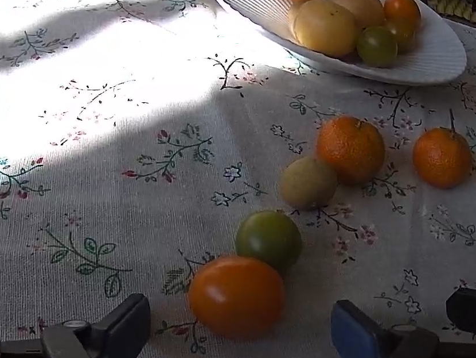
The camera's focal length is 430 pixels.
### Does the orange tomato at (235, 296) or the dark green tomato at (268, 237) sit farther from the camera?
the dark green tomato

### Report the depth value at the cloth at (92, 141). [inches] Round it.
8 inches

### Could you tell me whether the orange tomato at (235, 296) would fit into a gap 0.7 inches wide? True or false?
false

